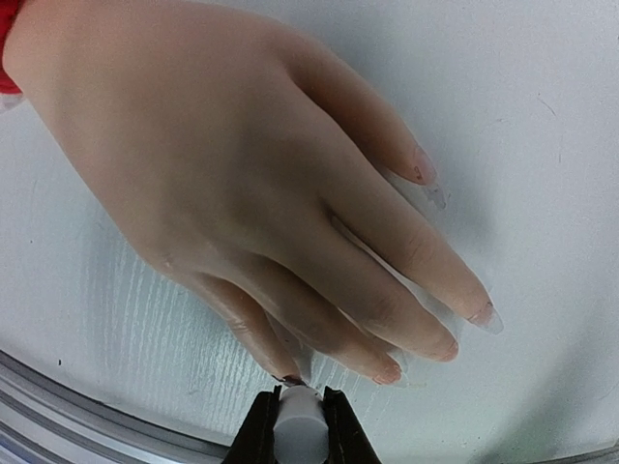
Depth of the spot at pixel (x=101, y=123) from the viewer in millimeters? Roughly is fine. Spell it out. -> Seventy-eight millimetres
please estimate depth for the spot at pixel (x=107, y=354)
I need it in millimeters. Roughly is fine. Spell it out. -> One hundred twenty-four millimetres
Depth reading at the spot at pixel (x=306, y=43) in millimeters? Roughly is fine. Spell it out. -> Ninety millimetres
